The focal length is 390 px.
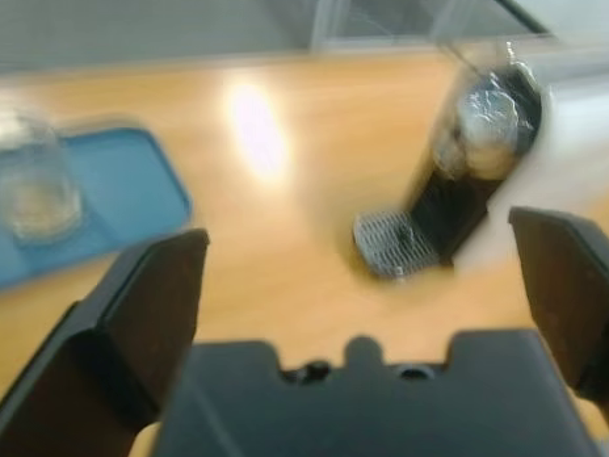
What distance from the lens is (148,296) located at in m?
0.093

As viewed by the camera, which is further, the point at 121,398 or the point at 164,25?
the point at 164,25

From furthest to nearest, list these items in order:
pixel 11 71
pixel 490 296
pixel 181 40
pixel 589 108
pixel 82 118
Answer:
pixel 181 40 → pixel 11 71 → pixel 82 118 → pixel 490 296 → pixel 589 108

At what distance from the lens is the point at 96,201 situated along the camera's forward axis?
40.3 cm

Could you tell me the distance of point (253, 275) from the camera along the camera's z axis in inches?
14.78

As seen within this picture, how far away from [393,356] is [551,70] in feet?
0.838

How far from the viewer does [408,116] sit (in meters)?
0.553

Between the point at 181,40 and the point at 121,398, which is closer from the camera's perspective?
the point at 121,398

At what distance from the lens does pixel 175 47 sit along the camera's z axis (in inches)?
74.40

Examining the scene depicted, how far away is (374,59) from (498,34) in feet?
7.831

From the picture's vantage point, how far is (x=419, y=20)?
2.332 m

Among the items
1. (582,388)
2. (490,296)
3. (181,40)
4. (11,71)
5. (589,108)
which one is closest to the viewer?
(582,388)

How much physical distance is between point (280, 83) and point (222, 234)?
0.261m

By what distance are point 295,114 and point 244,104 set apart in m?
0.064

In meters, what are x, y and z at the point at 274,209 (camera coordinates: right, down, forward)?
(-0.031, -0.020, 0.425)

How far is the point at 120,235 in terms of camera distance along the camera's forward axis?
0.382 metres

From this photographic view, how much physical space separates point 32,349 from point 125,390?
0.292 meters

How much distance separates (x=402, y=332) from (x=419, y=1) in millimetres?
2685

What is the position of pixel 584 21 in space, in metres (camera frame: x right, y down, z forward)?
(1.750, -1.304, 2.315)

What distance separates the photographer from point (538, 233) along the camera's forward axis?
0.322 feet

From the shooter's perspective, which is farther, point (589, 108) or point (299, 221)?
point (299, 221)

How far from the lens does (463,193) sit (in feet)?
1.102

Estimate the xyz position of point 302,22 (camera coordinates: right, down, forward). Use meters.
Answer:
(-0.003, -1.077, 2.157)
